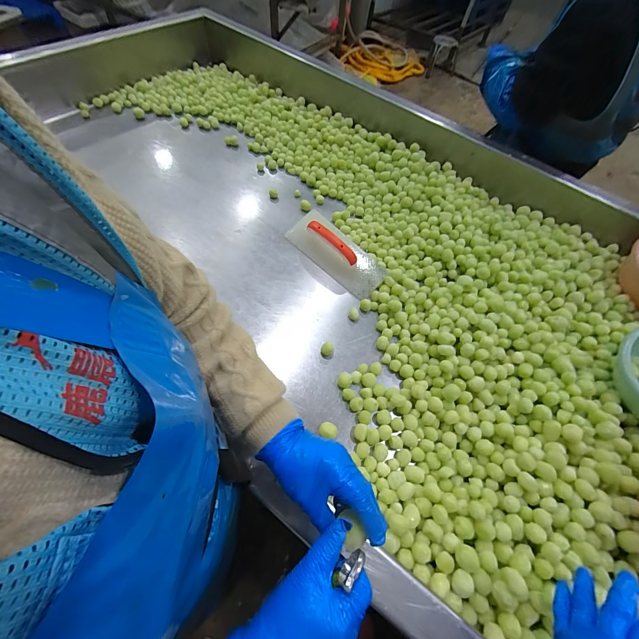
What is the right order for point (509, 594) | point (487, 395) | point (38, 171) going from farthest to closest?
point (487, 395) → point (509, 594) → point (38, 171)

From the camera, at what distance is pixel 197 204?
2.772ft

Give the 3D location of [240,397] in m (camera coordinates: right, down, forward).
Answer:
(-0.085, 0.084, 0.313)

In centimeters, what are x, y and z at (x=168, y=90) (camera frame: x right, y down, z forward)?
(-54.2, -82.3, 105.2)

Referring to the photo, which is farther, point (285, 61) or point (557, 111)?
point (285, 61)

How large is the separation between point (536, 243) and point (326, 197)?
1.973 feet

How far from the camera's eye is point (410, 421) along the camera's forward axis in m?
0.576

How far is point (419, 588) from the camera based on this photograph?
34.8cm

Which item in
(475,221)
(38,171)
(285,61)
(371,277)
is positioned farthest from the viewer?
(285,61)

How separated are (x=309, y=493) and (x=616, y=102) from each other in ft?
3.763

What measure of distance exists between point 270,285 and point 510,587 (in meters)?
0.671

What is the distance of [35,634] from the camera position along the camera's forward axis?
11.7 centimetres

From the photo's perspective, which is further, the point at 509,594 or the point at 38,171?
the point at 509,594

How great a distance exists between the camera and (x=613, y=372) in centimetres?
63.6

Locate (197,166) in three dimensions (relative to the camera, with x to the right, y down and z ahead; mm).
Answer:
(-389, -490, 938)

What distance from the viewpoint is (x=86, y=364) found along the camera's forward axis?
0.153m

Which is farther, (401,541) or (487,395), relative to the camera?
(487,395)

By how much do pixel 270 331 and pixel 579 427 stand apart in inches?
23.88

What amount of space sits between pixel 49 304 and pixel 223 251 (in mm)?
633

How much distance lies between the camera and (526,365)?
0.606 meters

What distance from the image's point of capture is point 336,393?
0.604 m

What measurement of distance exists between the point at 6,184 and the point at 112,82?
1.343 m

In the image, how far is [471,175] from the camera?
93.7cm
